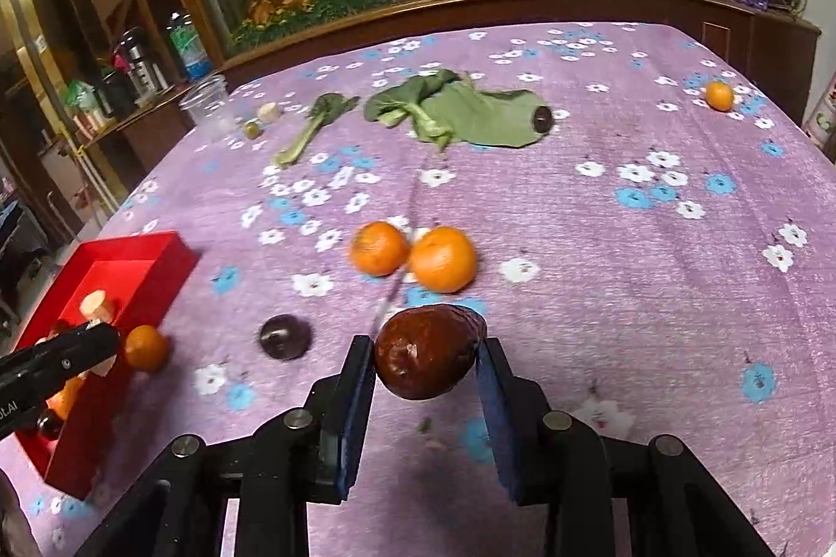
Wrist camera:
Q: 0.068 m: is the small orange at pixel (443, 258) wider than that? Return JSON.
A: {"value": false}
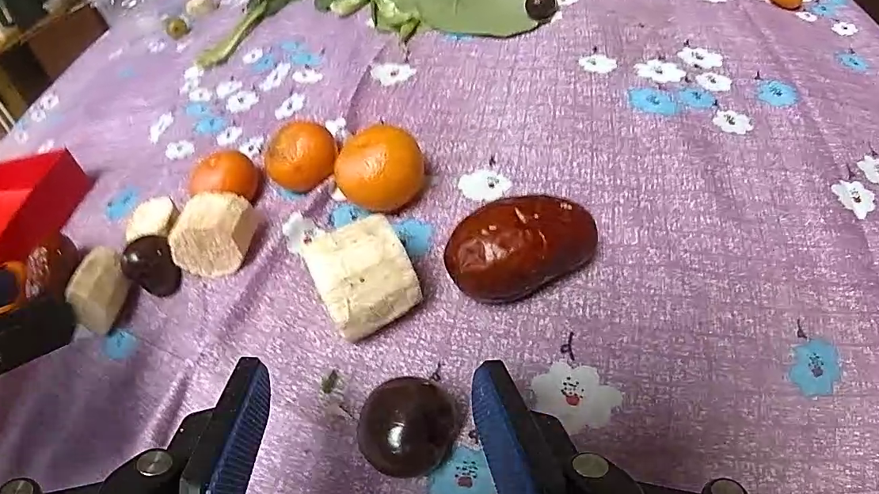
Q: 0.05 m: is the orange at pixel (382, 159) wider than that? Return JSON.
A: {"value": false}
